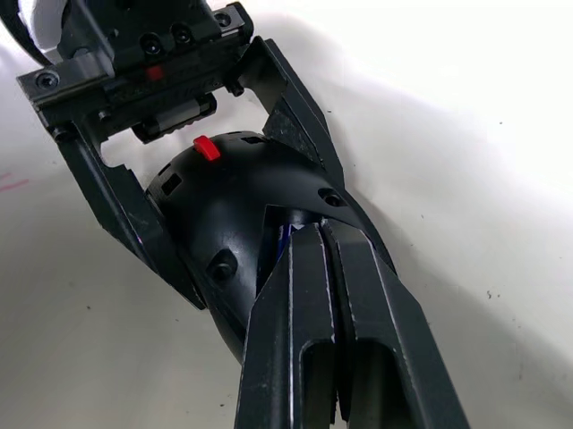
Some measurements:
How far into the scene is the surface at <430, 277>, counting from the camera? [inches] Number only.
4.8
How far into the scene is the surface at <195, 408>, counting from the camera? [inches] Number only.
4.0
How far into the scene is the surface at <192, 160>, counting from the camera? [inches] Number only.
5.2
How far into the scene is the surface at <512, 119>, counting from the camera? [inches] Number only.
6.3
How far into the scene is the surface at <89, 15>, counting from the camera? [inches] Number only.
4.1
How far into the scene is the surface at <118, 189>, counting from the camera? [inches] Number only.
4.2
